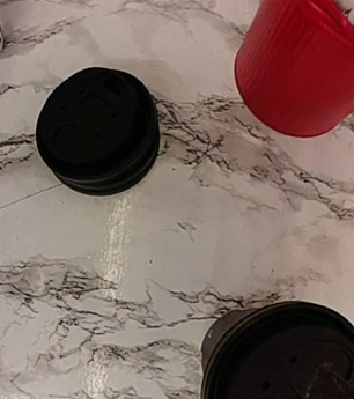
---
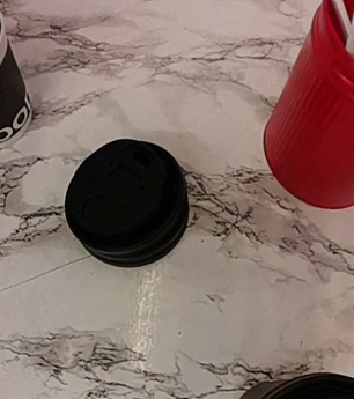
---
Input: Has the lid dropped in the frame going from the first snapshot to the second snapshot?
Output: yes
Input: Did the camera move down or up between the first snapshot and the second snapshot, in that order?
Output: up
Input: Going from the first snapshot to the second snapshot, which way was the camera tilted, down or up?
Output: up
